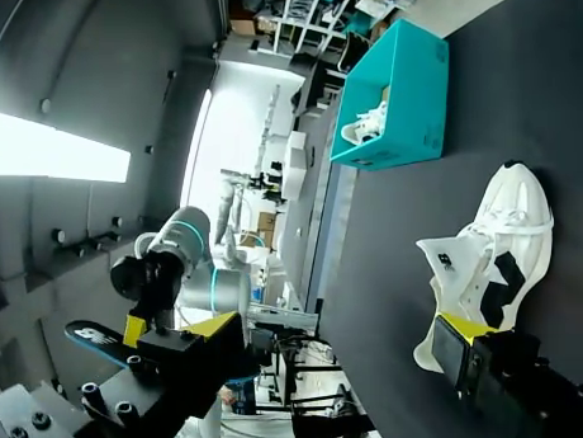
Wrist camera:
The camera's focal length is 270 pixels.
[request] What's the distance from my viewpoint to the shoe at column 486, row 250? Roughly is fine. Don't use digits.
[reply] Twenty-three centimetres.
[request] Depth order question: does point column 255, row 26 come after point column 164, row 118 going away from the camera? (yes/no)
[reply] No.
[request] How far into the scene is point column 531, row 140, counting from the camera? Roughly is fine. Don't use digits.
[reply] Twenty-four centimetres.
[request] what is distance of point column 265, row 108 to the camera
Roughly is fine. Don't use digits.
[reply] Four hundred fifty centimetres.
